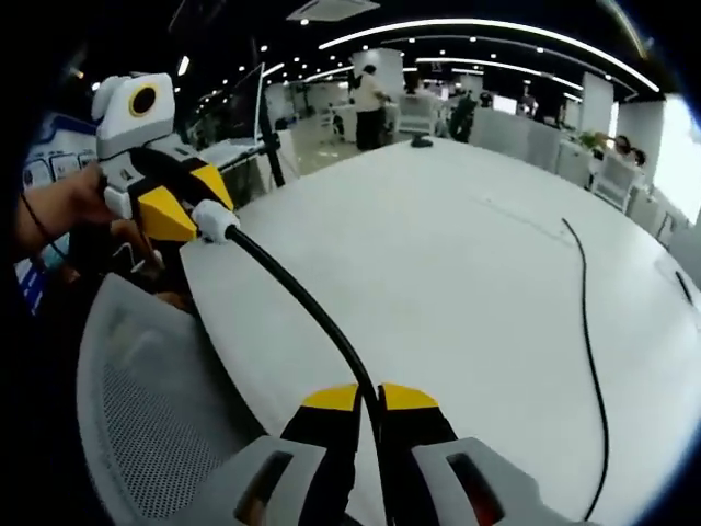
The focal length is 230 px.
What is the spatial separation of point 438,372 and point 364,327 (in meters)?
0.103

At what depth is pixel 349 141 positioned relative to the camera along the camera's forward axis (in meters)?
3.854

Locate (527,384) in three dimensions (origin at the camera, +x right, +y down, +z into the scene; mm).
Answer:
(187, 126, 187)

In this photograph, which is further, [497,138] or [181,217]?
[497,138]

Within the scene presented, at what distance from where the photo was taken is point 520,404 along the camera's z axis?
172mm

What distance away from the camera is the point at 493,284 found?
0.981ft

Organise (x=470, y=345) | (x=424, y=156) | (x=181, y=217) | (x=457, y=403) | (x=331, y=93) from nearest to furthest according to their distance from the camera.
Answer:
(x=181, y=217)
(x=457, y=403)
(x=470, y=345)
(x=424, y=156)
(x=331, y=93)

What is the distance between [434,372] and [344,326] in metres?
0.120

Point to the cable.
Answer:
(297, 289)

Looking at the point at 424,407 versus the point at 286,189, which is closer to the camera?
the point at 424,407

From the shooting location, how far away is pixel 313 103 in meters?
4.519

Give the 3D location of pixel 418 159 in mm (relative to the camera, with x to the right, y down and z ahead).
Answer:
(207, -396, 731)

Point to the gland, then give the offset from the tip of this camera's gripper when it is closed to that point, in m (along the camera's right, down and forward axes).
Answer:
[216,223], offset (-0.081, -0.088, -0.020)

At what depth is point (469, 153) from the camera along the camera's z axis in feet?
2.619

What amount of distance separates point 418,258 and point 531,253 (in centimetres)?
22.2

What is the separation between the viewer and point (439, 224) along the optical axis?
16.54 inches

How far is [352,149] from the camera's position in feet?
11.651

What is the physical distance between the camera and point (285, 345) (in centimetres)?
26.1

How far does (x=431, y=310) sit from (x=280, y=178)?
0.718 m
